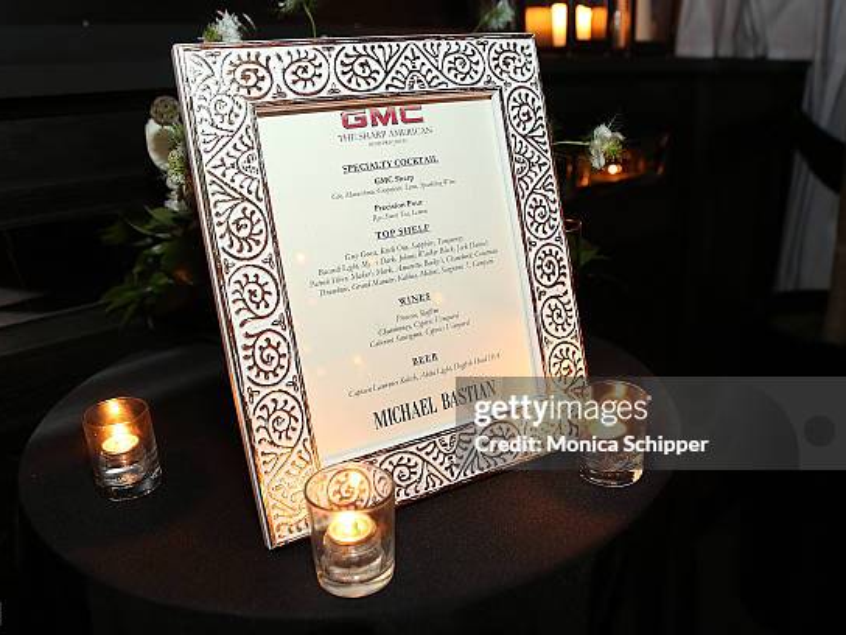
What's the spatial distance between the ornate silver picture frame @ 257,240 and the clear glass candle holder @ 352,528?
~7.4 inches
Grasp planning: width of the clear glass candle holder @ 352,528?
~2.0 inches
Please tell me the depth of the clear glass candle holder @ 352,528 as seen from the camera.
~22.1 inches
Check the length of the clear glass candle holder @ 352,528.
~3.2 inches
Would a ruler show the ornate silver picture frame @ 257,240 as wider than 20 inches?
no
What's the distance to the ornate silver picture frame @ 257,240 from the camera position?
~23.2 inches
